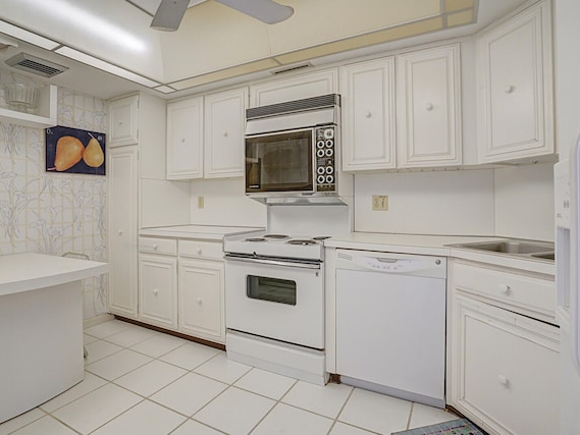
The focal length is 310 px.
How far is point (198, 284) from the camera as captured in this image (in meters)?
2.54

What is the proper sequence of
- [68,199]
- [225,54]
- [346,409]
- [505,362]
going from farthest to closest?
[68,199], [225,54], [346,409], [505,362]

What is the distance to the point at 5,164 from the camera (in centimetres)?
244

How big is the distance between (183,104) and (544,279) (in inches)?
122

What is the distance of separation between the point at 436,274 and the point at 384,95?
125cm

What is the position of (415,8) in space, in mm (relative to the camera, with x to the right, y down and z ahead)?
(719, -1196, 1730)

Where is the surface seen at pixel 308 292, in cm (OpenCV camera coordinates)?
(12, 50, 202)

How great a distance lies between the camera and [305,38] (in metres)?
2.06

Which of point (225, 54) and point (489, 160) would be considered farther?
point (225, 54)

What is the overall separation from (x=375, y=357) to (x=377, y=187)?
124 centimetres

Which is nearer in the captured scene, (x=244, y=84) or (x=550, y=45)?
(x=550, y=45)

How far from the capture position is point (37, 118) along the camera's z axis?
2269 millimetres

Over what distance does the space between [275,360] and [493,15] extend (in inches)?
98.2

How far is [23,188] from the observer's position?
255cm

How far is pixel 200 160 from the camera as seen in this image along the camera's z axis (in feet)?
9.70

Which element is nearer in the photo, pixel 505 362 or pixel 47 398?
pixel 505 362

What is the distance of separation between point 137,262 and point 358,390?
2.24m

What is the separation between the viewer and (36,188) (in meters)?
2.63

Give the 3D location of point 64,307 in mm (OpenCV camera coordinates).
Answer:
(-1401, 559, 1955)

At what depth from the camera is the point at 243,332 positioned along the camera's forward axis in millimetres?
2282

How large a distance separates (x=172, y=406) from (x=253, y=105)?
7.35 feet

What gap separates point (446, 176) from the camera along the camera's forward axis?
2.20 m

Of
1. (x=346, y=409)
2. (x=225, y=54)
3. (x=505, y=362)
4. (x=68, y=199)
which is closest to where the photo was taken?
(x=505, y=362)
